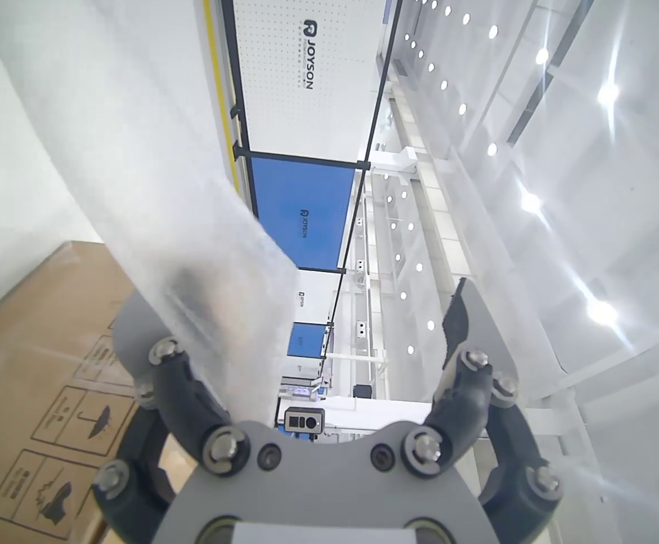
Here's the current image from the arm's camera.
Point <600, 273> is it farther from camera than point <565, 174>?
Nope.
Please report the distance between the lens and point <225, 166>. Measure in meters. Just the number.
2.03
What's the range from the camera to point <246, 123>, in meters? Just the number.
2.05
